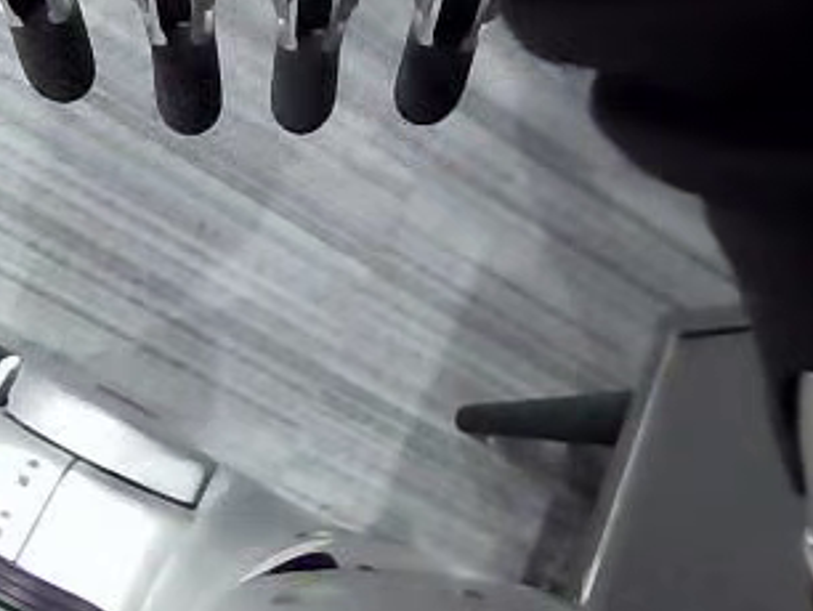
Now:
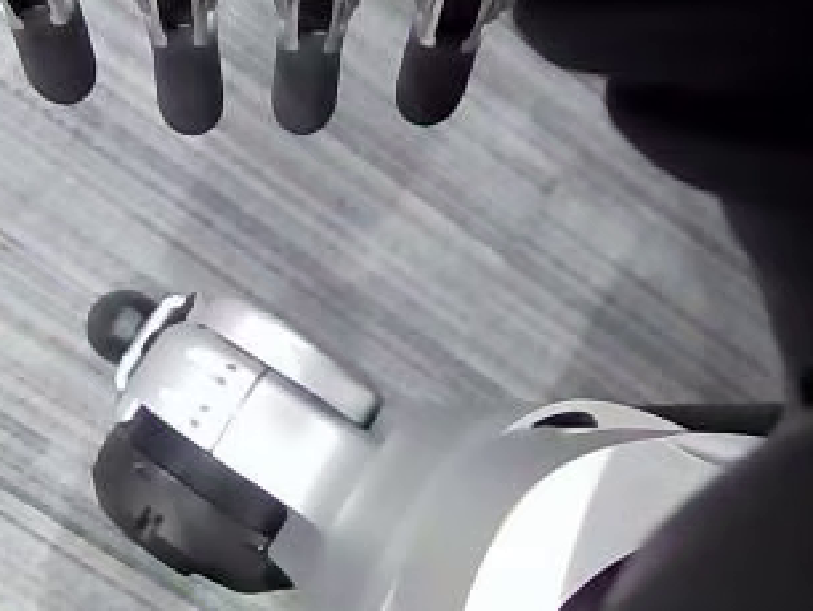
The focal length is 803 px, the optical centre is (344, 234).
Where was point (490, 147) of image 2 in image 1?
[346, 160]
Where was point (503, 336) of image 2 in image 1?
[377, 345]
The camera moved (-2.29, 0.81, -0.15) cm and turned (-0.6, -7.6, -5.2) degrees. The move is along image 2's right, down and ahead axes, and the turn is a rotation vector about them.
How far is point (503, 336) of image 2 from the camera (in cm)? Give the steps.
Match in image 1: (377, 345)
Lens distortion: small
Corrected for the turn = (377, 345) rotated by (0.6, 7.6, 5.2) degrees = (475, 345)
Parallax in x = 475 - 503 = -28 px
Pixels from centre = 475 - 344 = 131 px
Depth = (focal length × move right - pixels from centre × move ahead) / parallax = (803 × (-2.29) - 131 × (-0.15)) / (-28) = (-1838.87 - (-19.65)) / (-28) = -1819.22 / (-28) = 65.0 cm
